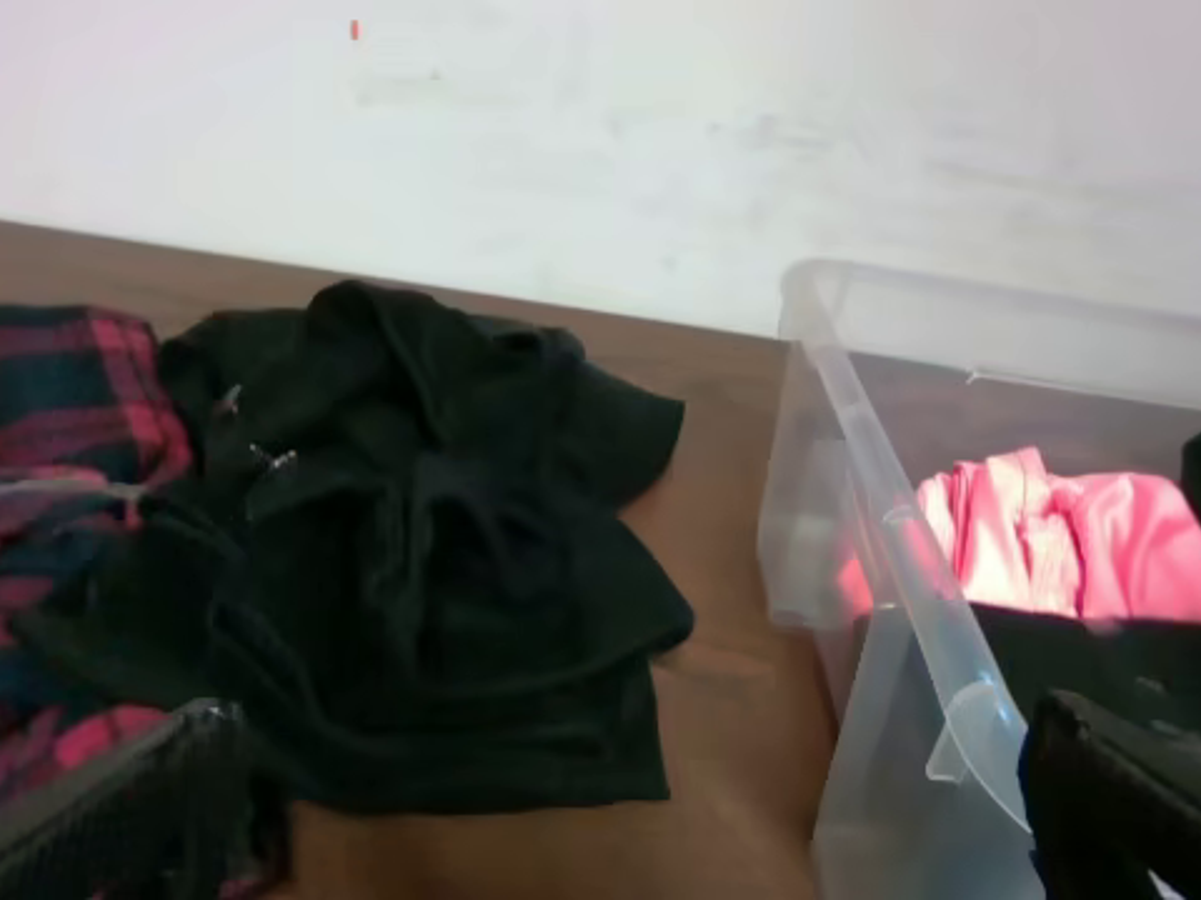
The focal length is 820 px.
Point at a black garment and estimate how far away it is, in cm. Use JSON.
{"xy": [394, 583], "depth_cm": 27.8}
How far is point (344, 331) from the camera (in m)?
0.354
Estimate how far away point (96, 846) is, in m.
0.066
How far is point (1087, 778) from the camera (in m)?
0.085
